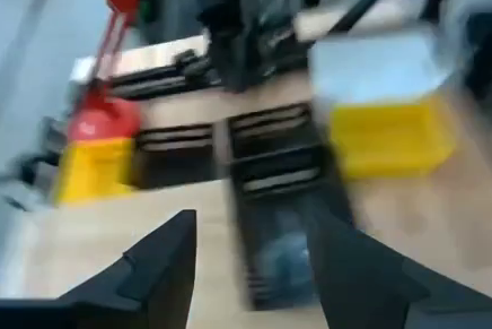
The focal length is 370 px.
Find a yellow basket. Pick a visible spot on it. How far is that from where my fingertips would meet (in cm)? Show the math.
Where the fingertips would meet: at (257, 228), depth: about 11.0 cm
Yellow basket: at (393, 139), depth: about 58.2 cm
Ahead = object depth - fingertip depth = 58.2 - 11.0 = 47.2 cm
Right of the fingertips: about 26.1 cm
Down from the fingertips: about -5.9 cm
Distance = sqrt(ahead^2 + right^2 + down^2) = sqrt(47.2^2 + 26.1^2 + (-5.9)^2) = 54.3 cm
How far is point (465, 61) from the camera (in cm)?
66.8
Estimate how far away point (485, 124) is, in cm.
59.0
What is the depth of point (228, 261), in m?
0.384
